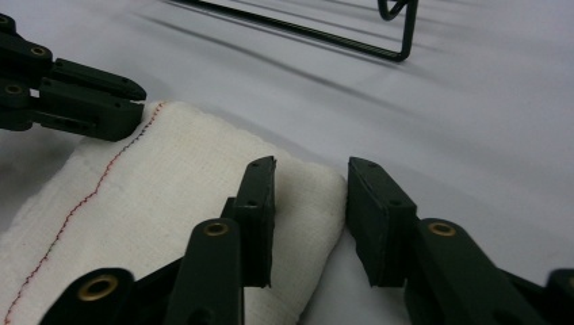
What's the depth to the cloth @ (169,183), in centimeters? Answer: 11.9 centimeters
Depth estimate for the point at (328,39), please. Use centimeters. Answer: 16.0 centimeters
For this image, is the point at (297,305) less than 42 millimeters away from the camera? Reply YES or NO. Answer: NO
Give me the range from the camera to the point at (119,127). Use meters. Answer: 0.138 meters
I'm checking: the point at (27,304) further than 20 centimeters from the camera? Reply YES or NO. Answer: NO
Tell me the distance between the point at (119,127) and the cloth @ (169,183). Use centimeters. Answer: 4.4 centimeters
